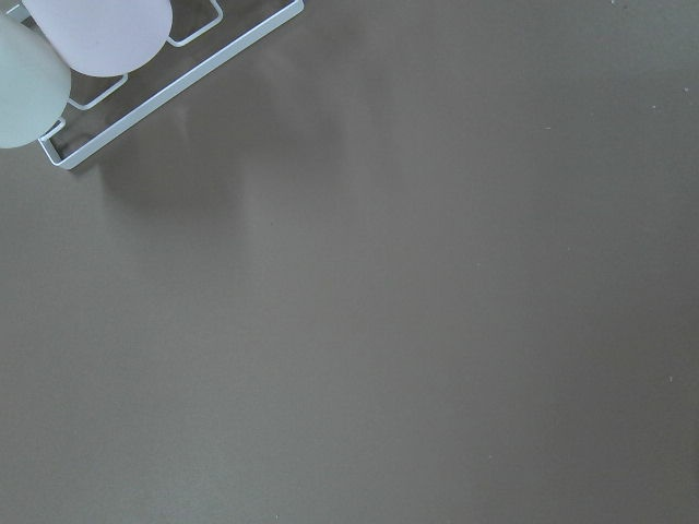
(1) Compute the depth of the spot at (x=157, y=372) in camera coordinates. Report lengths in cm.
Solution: The distance from the camera to the spot at (x=157, y=372) is 38.2 centimetres.
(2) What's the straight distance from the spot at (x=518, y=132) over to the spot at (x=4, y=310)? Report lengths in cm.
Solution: Measured in 3D, the distance from the spot at (x=518, y=132) to the spot at (x=4, y=310) is 41.3 centimetres.
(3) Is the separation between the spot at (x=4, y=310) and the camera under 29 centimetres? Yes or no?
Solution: no
